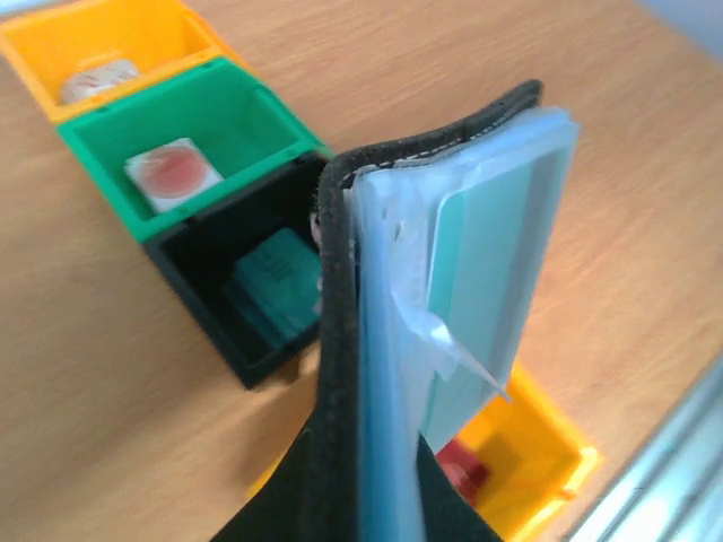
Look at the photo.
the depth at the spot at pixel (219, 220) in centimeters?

Looks like 30.8 cm.

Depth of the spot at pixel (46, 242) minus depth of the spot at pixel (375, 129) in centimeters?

Roughly -10.0 cm.

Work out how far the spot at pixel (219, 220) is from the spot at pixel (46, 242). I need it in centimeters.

roughly 16.6 cm

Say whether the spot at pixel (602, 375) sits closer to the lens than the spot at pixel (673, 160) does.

Yes.

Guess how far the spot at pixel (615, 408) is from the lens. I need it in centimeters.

It's roughly 35.7 cm from the lens.

